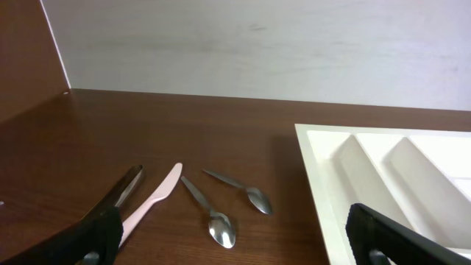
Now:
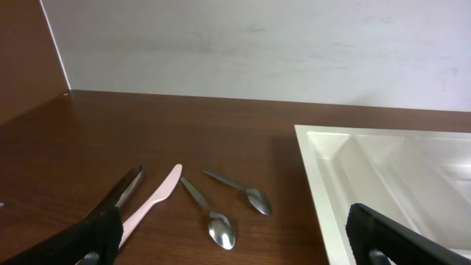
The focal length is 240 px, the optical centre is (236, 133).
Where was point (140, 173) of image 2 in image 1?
[140, 172]
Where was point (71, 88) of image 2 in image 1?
[71, 87]
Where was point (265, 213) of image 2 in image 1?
[265, 212]
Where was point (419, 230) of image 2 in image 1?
[419, 230]
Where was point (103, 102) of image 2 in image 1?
[103, 101]
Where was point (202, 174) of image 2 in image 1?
[202, 173]
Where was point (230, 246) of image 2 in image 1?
[230, 245]
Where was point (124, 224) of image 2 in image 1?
[123, 223]
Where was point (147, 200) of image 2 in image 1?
[147, 199]
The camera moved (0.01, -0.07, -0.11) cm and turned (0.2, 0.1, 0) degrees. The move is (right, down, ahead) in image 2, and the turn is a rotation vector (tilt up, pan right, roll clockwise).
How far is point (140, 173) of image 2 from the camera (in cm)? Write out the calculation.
Match in image 1: (140, 172)
Lens distortion: small
Corrected for the turn = (140, 172) rotated by (-0.2, -0.1, 0) degrees = (139, 173)
Disparity in x = 139 − 140 = -1 px, too small to triangulate
Depth ≈ 35.8 cm
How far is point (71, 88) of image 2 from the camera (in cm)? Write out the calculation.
Match in image 1: (71, 87)
Lens distortion: small
Corrected for the turn = (71, 87) rotated by (-0.2, -0.1, 0) degrees = (70, 88)
Disparity in x = 70 − 71 = -1 px, too small to triangulate
Depth ≈ 66.4 cm
